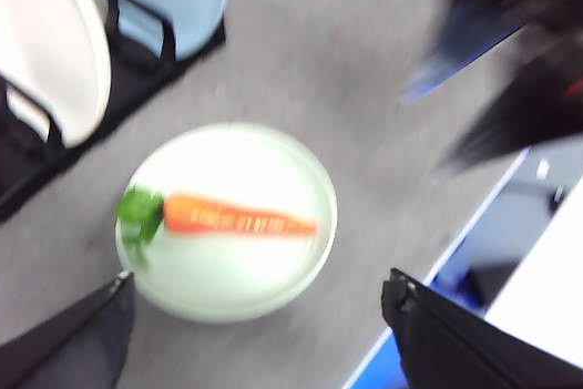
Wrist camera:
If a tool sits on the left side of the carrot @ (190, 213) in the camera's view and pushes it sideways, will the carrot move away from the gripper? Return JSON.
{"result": "no"}
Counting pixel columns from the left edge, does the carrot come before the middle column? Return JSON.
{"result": "yes"}
